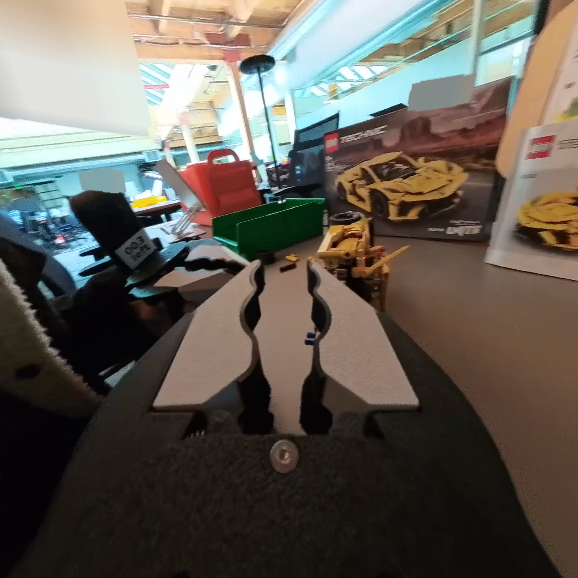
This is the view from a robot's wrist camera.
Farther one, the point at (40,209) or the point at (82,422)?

the point at (40,209)

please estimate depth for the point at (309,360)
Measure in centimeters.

That's 27.7cm.

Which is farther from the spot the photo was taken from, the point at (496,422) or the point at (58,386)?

That would be the point at (58,386).

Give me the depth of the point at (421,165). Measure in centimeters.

Roughly 50.4cm from the viewpoint.

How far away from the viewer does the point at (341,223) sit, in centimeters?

Approximately 32.2cm.

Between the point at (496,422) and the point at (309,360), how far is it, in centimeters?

My estimate is 16.4cm.

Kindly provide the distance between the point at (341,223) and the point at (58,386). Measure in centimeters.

Around 34.5cm.

